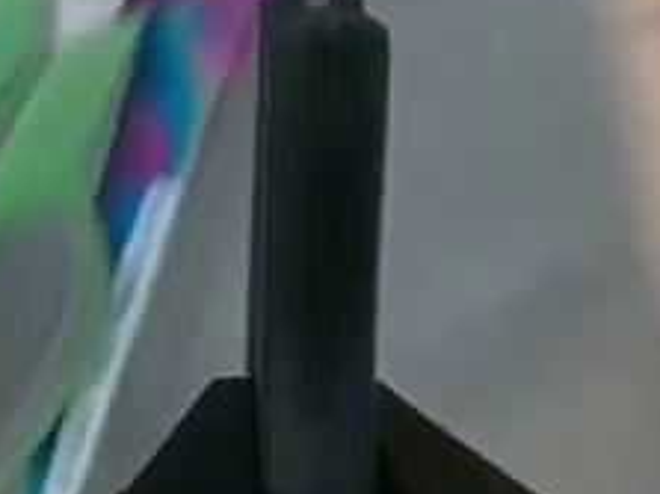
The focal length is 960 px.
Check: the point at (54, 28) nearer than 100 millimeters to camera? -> no
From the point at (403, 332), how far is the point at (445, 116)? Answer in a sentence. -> The point at (445, 116) lies at a distance from the point at (403, 332) of about 48 millimeters.
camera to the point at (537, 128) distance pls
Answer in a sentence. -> Looking through the camera, the point at (537, 128) is about 205 millimeters away.
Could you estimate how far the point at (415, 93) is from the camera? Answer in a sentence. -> The range from the camera to the point at (415, 93) is 205 millimeters.
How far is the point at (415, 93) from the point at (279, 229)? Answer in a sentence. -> From the point at (415, 93) to the point at (279, 229) it is 132 millimeters.
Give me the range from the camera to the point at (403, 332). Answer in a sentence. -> The distance between the lens and the point at (403, 332) is 217 millimeters.
